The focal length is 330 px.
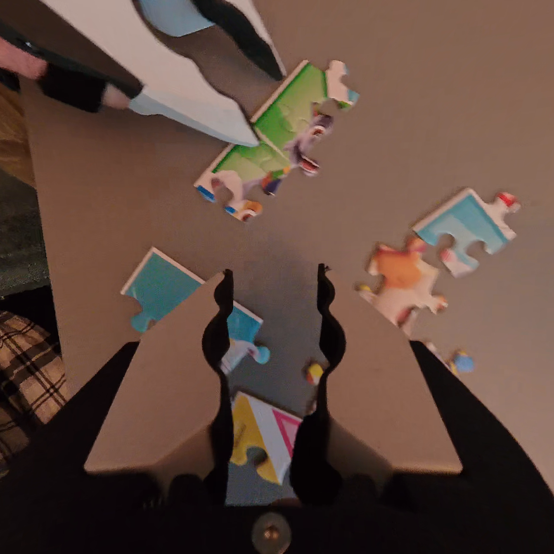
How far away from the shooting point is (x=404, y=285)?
174mm

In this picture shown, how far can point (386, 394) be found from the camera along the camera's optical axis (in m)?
0.075

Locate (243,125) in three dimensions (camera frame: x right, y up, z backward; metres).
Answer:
(-0.017, 0.076, -0.177)

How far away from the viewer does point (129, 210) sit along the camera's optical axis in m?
0.200

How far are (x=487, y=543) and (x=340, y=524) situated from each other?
0.024m

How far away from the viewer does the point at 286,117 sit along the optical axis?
7.94 inches

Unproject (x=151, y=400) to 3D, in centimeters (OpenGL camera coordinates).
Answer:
(-2.8, -2.8, -7.3)

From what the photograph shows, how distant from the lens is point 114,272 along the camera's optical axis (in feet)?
0.634

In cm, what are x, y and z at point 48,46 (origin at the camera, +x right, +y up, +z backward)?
(-7.9, 7.9, -12.3)

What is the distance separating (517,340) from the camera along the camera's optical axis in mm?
163

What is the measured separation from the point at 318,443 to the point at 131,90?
7.11 inches

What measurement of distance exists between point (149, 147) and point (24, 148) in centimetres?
49.2

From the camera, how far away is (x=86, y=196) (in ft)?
0.672

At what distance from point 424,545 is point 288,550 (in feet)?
0.065

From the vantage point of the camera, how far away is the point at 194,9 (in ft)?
0.586

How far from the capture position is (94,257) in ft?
0.644
